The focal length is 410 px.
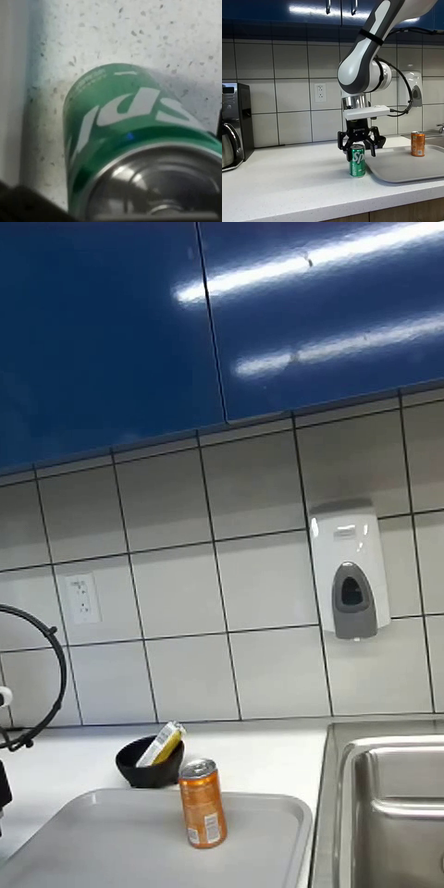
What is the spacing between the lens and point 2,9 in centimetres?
19.1

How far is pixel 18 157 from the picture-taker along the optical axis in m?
0.22

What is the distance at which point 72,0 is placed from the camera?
0.674 feet

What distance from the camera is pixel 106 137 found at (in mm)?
132

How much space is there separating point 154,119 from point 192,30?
0.10 metres

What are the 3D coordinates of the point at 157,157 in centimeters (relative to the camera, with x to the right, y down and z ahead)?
(1.3, 1.3, 12.5)

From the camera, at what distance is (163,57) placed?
0.22 meters

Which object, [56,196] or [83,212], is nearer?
[83,212]

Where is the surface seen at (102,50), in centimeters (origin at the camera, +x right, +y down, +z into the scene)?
(-0.5, -3.1, 21.6)

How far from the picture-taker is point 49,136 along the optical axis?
0.23m

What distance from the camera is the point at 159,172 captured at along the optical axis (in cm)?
12.7

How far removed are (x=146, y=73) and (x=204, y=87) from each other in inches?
1.42

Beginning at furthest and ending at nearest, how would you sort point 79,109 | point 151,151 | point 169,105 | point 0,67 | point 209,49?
point 209,49, point 0,67, point 79,109, point 169,105, point 151,151

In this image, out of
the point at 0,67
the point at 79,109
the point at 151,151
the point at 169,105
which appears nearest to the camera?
the point at 151,151

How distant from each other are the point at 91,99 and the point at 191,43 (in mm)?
77

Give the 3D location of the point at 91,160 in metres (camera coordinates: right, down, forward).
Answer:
(-0.006, 0.015, 0.129)

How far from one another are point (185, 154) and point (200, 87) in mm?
110

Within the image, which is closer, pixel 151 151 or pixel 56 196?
pixel 151 151

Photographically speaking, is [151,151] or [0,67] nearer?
[151,151]

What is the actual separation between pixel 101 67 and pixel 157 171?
0.303ft

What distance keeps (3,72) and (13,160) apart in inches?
1.94

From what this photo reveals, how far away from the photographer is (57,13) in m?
0.21

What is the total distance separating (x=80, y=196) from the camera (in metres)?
0.13
